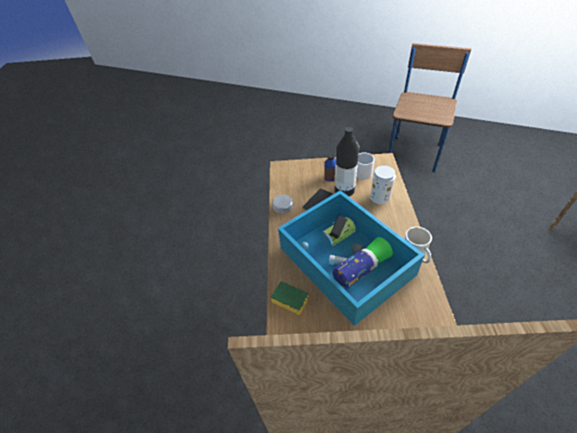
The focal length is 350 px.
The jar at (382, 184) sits 4.5 ft from the camera.
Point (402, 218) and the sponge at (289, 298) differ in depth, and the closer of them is the sponge at (289, 298).
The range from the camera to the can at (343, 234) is 4.2 ft.
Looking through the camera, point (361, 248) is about 4.1 ft away.
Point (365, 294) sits 3.8 ft from the camera.
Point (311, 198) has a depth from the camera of 4.9 ft.
